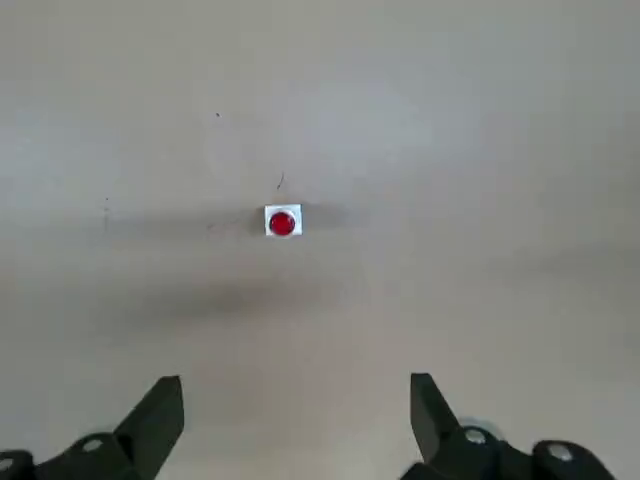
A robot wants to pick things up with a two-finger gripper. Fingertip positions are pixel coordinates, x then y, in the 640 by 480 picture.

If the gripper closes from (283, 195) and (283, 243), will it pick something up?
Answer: Yes

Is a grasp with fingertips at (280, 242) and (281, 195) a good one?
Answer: Yes

